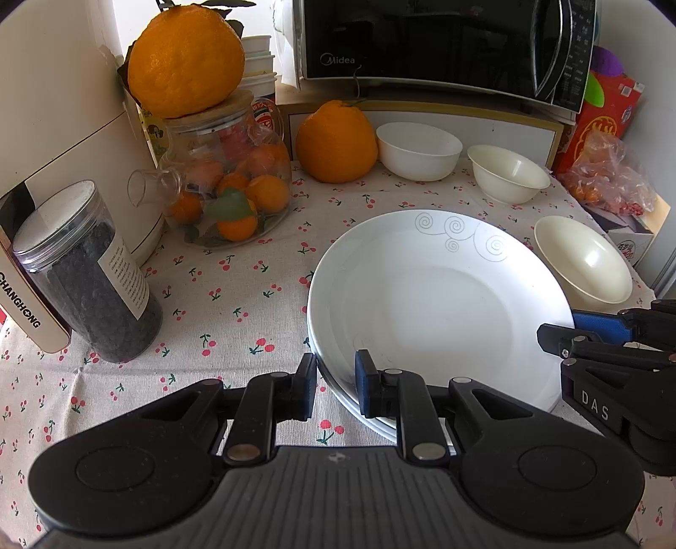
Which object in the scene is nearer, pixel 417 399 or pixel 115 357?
pixel 417 399

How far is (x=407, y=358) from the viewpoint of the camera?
0.185 m

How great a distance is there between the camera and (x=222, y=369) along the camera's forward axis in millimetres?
193

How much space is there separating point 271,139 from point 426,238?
0.553 ft

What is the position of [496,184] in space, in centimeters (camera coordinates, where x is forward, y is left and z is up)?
(31.5, -18.7, 11.8)

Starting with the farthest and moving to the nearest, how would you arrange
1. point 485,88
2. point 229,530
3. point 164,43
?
point 485,88 > point 164,43 > point 229,530

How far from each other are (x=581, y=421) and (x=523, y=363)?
0.076 metres

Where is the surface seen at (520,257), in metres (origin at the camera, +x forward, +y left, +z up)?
(0.200, -0.135, 0.022)

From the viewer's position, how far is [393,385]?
10.4 centimetres

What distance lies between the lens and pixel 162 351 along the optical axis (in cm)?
20.2

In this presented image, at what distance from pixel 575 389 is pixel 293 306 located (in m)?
0.187

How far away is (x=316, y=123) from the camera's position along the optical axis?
30.8 centimetres

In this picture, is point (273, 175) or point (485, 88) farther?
point (485, 88)

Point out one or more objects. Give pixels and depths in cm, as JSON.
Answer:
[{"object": "white plate", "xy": [440, 296], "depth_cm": 21.1}, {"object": "microwave", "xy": [440, 42], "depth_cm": 27.9}]

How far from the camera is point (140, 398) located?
175 millimetres

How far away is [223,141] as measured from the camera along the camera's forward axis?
0.229 metres

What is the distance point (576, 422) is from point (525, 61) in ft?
1.464

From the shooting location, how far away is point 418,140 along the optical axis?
1.246ft
